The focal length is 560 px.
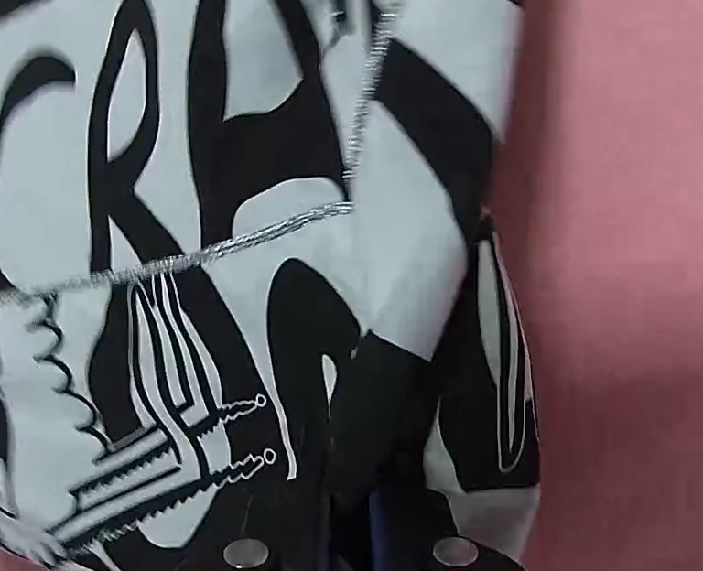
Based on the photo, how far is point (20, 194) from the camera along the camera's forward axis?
0.186m

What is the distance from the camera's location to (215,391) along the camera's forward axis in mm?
152

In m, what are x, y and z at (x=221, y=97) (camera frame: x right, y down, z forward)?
(-0.039, -0.057, 0.159)

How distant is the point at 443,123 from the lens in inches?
4.07

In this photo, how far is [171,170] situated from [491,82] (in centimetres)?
10.1

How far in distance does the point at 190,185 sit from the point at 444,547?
124 millimetres

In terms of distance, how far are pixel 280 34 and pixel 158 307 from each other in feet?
0.290

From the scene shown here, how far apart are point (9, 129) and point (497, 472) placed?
21.5 cm

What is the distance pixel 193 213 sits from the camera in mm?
159

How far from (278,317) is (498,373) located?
59mm

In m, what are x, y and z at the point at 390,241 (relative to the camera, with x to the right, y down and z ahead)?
(0.007, -0.008, 0.106)

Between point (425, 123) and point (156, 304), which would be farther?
point (156, 304)

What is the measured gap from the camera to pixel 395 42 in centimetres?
10.5

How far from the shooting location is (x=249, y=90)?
156mm

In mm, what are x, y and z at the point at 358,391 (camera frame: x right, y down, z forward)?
(1, 19, 102)

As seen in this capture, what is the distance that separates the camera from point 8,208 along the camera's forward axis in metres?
0.189

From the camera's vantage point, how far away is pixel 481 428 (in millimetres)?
114

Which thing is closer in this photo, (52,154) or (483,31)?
(483,31)

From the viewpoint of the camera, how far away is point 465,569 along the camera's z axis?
0.073 metres

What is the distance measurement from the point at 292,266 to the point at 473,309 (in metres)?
0.051

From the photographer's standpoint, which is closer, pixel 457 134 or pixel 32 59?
pixel 457 134
